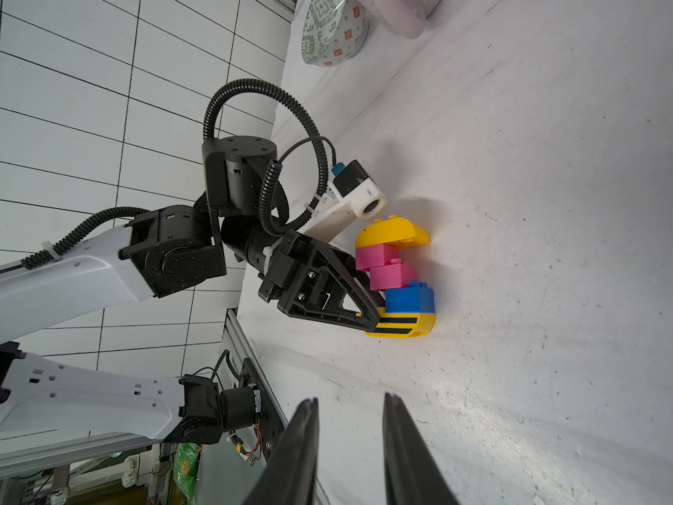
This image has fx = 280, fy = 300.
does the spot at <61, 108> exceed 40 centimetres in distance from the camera Yes
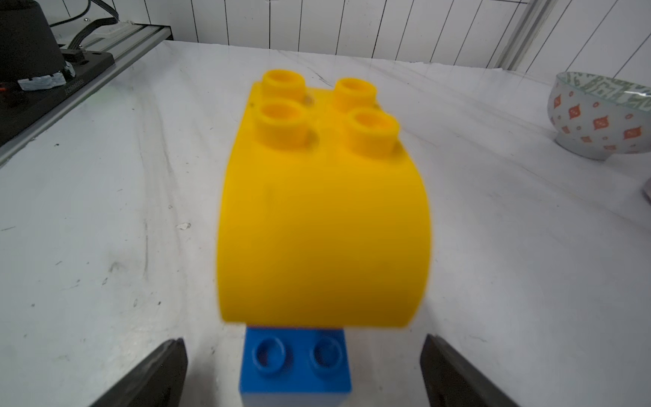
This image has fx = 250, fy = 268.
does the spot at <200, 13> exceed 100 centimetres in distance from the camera No
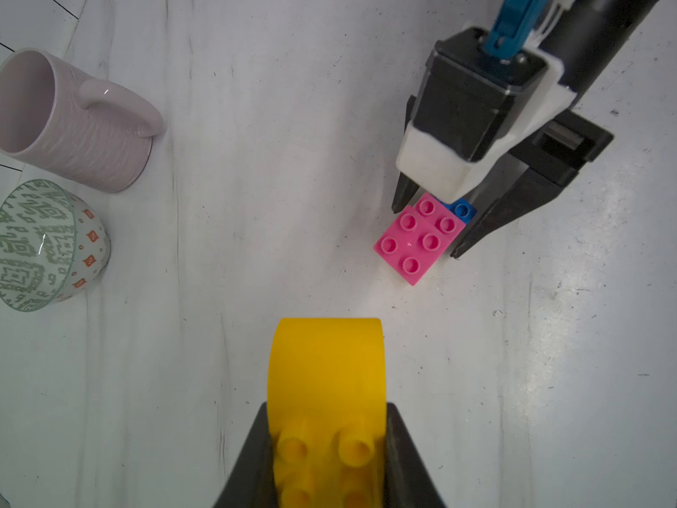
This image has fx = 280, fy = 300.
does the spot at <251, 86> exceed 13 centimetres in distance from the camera Yes
